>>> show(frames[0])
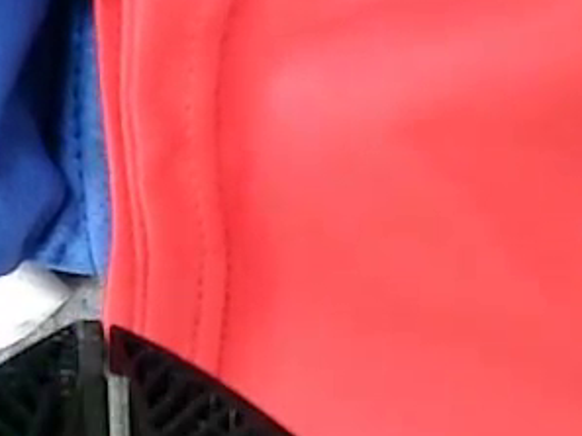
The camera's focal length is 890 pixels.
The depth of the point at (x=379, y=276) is 5.6 inches.
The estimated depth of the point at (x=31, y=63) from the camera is 4.6 inches.
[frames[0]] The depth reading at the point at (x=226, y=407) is 4.1 inches.
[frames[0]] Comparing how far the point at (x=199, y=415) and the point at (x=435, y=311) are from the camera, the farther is the point at (x=435, y=311).
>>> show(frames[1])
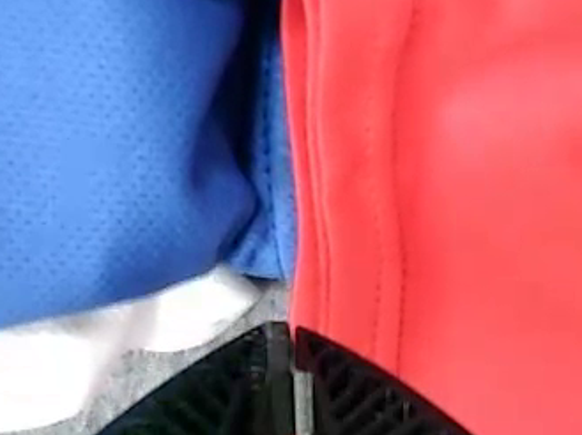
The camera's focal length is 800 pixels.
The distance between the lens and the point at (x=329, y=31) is 4.6 inches.
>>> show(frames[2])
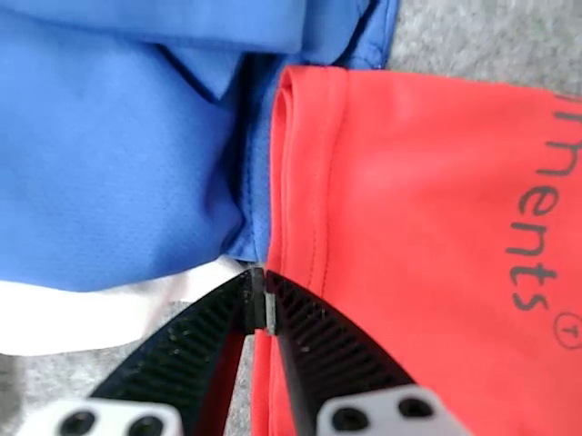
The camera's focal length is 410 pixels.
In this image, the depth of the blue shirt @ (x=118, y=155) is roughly 3.7 inches.
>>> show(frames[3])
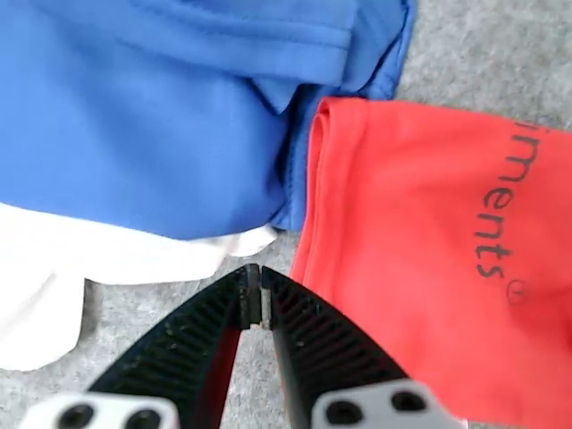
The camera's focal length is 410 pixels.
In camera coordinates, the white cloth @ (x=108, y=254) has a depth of 6.2 inches.
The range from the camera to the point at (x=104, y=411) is 2.8 inches.
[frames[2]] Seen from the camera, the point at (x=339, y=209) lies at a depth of 4.9 inches.
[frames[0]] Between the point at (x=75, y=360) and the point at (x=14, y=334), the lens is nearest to the point at (x=75, y=360).
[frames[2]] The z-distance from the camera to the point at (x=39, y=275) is 3.8 inches.
